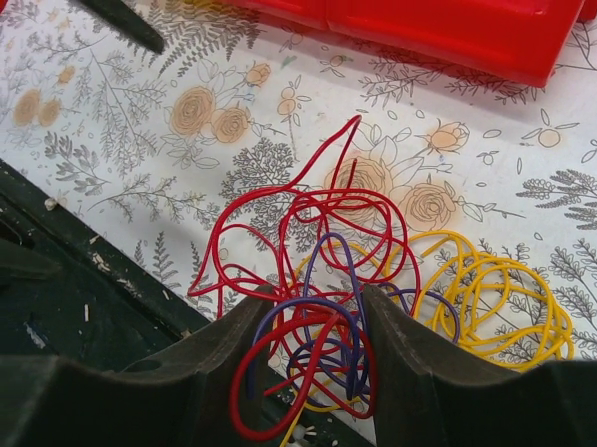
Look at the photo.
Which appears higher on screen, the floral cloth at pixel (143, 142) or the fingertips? the floral cloth at pixel (143, 142)
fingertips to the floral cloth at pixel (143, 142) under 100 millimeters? no
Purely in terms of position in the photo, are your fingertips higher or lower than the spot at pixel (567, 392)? higher
